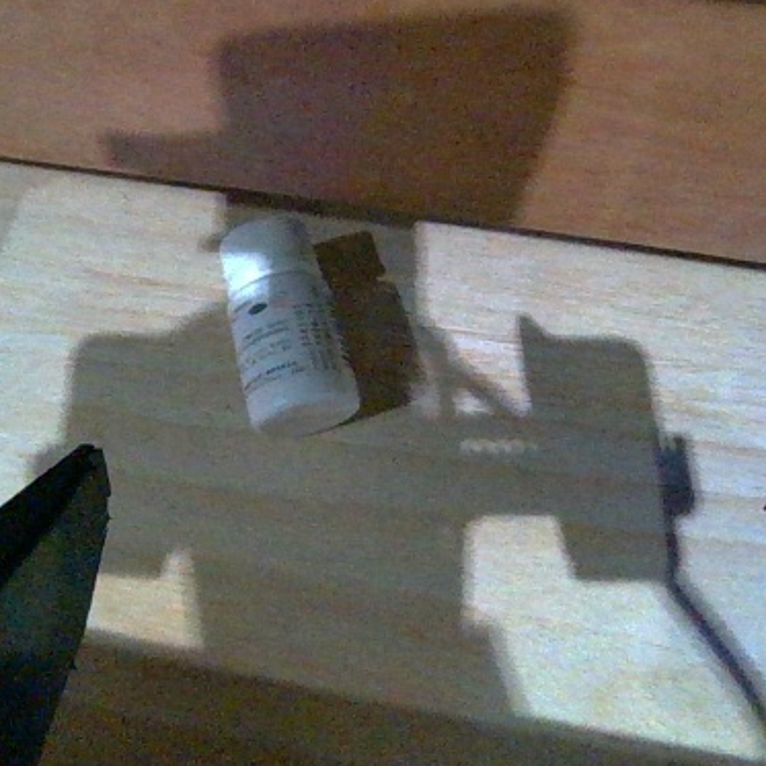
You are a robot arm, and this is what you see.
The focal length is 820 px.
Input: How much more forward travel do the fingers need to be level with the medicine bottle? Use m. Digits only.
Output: 0.092
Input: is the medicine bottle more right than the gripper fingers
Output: No
